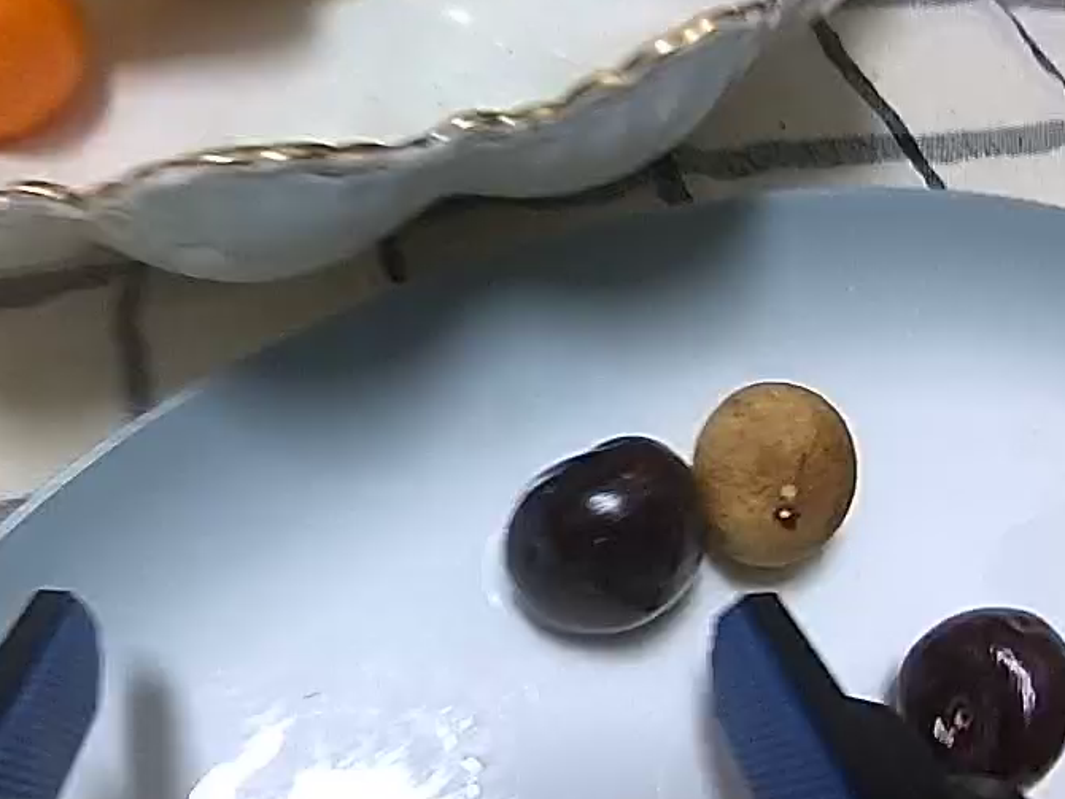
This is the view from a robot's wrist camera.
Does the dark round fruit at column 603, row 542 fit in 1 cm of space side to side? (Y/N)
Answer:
N
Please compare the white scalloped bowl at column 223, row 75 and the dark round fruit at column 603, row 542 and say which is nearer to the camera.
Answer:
dark round fruit
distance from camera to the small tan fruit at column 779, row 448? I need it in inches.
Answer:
5.2
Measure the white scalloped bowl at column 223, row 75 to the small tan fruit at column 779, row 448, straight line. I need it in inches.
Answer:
5.7
